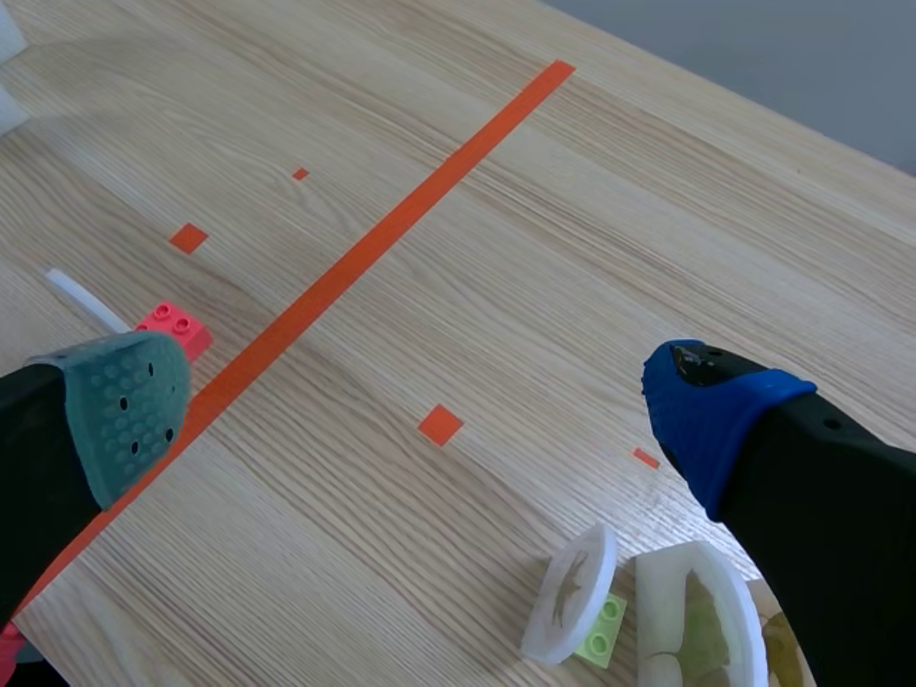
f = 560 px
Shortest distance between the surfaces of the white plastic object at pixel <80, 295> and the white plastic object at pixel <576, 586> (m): 0.284 m
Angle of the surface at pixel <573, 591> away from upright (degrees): 5 degrees
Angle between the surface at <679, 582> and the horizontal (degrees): 83 degrees
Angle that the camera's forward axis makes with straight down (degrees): 27 degrees
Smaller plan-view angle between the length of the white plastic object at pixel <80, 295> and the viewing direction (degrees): 59 degrees
